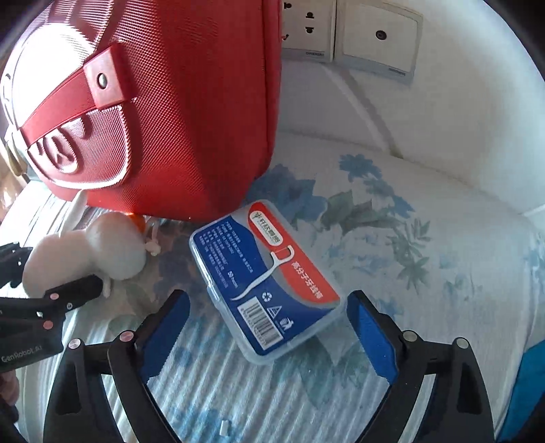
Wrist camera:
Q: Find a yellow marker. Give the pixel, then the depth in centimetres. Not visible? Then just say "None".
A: None
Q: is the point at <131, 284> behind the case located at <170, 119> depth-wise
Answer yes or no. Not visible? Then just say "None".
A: yes
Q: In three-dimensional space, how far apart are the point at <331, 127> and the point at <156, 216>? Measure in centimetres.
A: ~19.5 cm
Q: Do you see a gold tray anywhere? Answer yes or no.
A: no
